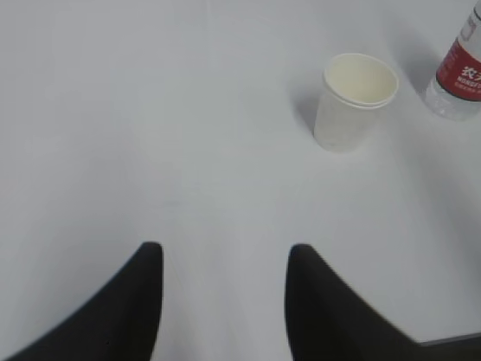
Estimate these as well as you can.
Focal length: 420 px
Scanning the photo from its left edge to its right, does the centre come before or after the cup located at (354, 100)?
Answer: before
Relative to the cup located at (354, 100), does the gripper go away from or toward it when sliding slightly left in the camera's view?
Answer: away from
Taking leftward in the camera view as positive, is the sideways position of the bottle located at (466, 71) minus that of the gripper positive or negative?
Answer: negative
